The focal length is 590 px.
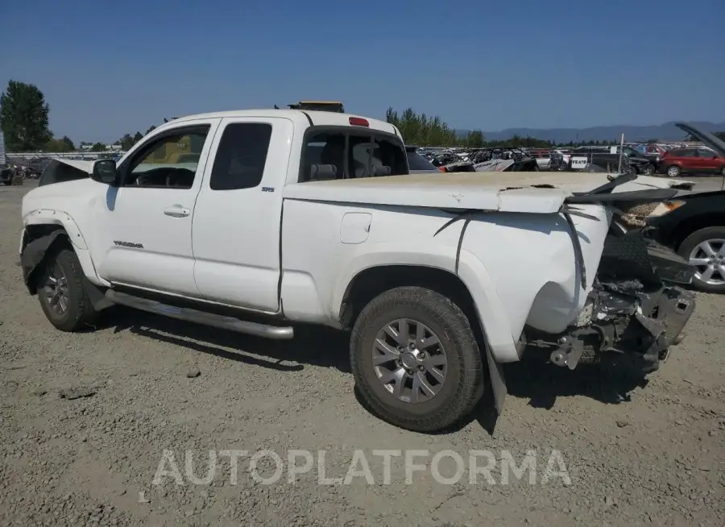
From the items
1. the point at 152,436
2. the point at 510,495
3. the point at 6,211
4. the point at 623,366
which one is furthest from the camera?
the point at 6,211

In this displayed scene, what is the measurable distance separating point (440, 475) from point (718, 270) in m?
5.37

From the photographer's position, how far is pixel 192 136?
15.3 ft

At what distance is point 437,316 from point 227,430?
1514mm

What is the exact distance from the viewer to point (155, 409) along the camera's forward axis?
13.1 feet

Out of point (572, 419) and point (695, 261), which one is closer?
point (572, 419)

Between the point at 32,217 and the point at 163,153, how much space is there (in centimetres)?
159

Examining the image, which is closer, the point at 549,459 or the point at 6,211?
the point at 549,459

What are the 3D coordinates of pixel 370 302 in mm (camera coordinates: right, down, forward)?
(49, 250, 3746)

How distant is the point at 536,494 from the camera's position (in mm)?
3033

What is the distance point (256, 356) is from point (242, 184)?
152 cm

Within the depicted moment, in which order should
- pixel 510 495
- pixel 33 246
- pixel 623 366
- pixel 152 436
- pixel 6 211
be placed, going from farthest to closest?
pixel 6 211 > pixel 33 246 > pixel 623 366 > pixel 152 436 > pixel 510 495

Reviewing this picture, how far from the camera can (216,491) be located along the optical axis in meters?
3.07

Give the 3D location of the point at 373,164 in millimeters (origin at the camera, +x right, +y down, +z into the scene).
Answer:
(97, -884, 5254)

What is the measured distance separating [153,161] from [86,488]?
2.80m

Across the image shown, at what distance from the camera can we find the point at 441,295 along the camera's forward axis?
3.51m

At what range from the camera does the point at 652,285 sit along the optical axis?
154 inches

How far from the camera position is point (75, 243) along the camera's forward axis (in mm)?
5188

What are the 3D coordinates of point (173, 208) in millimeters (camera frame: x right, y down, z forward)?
(-1461, -427, 4535)

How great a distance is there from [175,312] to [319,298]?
55.8 inches

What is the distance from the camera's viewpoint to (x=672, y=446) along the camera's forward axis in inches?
137

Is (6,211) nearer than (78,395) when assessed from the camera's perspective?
No

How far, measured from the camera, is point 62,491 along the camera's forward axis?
121 inches
